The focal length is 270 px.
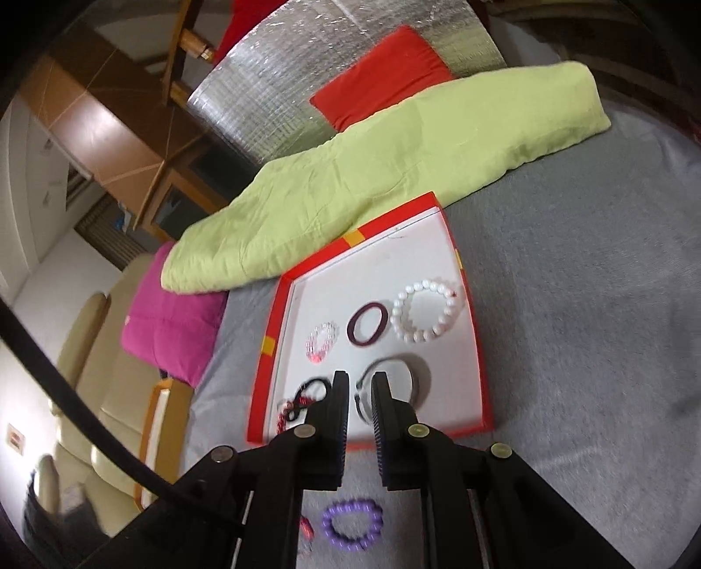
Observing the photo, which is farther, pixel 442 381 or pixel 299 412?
pixel 299 412

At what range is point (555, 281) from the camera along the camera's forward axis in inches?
6.95

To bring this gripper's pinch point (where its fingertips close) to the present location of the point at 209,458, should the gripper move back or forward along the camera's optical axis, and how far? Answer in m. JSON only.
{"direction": "back", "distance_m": 0.068}

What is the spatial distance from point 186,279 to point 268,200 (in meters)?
0.236

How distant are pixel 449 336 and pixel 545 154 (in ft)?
0.910

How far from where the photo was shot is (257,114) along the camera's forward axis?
2.370ft

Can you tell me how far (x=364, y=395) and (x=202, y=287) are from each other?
433 mm

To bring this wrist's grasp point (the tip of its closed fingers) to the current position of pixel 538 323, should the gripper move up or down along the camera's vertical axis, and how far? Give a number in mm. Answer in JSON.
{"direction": "up", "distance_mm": 25}

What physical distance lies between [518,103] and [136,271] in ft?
4.304

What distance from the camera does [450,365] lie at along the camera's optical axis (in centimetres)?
20.0

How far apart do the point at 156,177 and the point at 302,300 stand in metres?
0.824

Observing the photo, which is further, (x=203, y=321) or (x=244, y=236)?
(x=203, y=321)

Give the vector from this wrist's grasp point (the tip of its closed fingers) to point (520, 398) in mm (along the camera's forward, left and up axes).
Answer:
(24, -113, -26)

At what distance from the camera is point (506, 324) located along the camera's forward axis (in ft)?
0.623

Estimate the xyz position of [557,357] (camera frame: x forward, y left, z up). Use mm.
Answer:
(149, -143, -35)

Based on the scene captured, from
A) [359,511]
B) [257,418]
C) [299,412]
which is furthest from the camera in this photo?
[257,418]

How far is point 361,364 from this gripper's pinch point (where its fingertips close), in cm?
12.9

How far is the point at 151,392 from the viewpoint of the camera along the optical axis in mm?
592

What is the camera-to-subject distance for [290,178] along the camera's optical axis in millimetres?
494

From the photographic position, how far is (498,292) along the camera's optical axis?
0.208 m

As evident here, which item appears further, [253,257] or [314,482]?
[253,257]

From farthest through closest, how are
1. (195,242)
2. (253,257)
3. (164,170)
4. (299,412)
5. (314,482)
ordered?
(164,170) → (195,242) → (253,257) → (299,412) → (314,482)

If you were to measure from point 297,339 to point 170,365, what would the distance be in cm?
40.2

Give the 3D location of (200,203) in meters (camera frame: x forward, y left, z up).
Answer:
(0.817, 0.571, 0.386)

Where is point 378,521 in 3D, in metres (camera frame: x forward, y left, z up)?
(0.158, -0.018, -0.163)

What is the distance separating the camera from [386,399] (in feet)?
0.333

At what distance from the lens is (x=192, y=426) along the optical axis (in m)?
0.455
